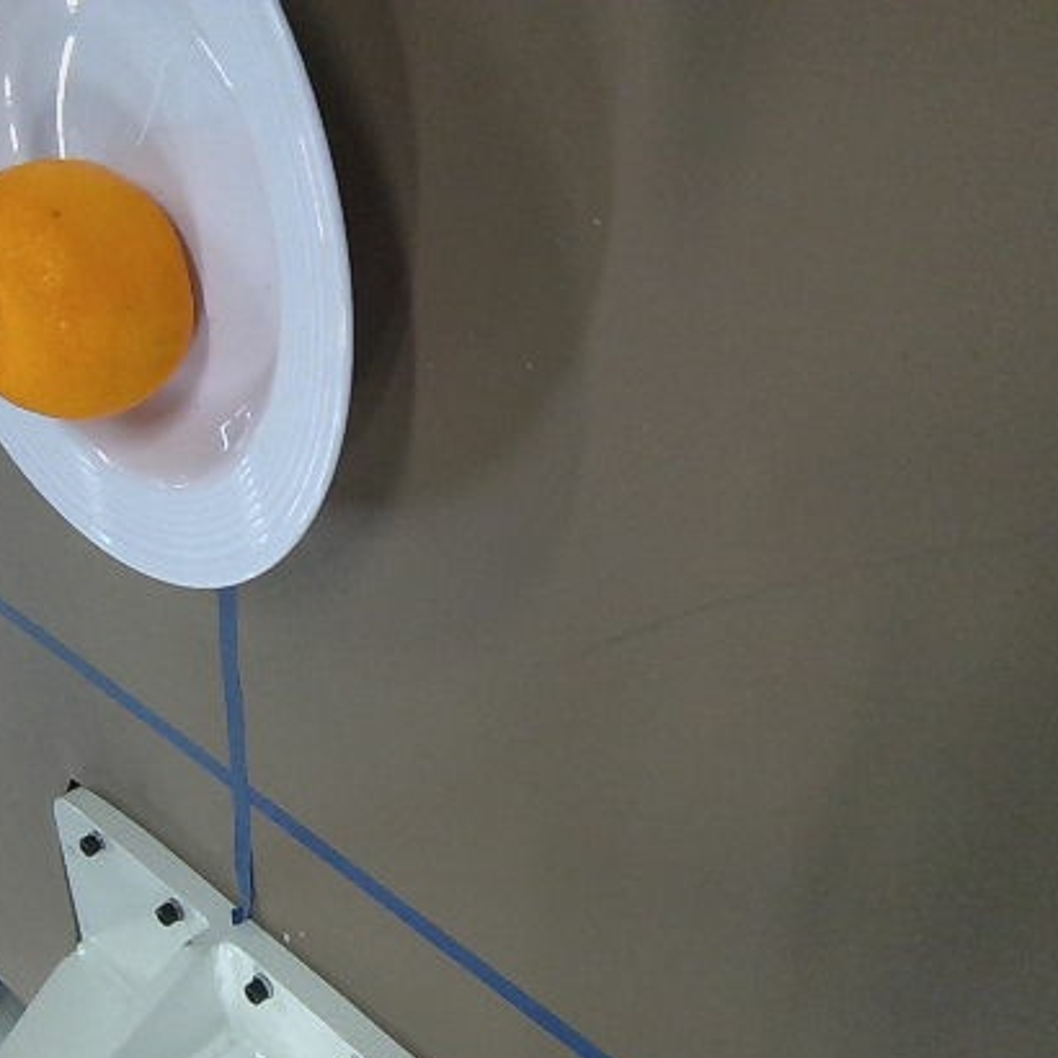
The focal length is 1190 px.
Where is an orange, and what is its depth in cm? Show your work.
Location: (65, 264)
Endpoints: (46, 161), (89, 416)
Apparent size = √((89 - 46)² + (416 - 161)²) = 259 px
Real size ≈ 7.0 cm
Distance from the camera = focal length · real size / apparent size = 1190 · 7.0 / 259 = 32.2 cm
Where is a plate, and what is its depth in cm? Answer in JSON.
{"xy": [197, 489], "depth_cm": 34.8}
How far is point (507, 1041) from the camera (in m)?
0.418
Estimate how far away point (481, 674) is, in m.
0.342
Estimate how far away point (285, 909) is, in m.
0.495
